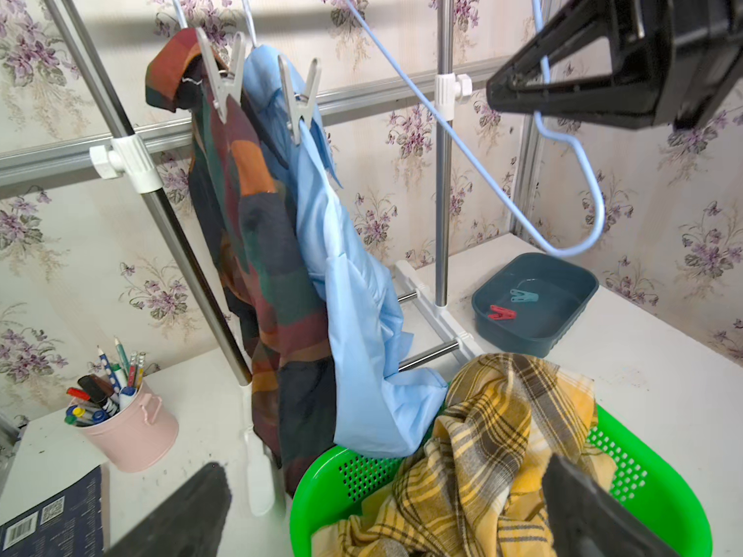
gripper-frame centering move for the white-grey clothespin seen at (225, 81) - Left: 11.4 cm and up: 10.5 cm
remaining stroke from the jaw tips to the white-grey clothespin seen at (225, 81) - 20.7 cm
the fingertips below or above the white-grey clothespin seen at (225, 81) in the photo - Below
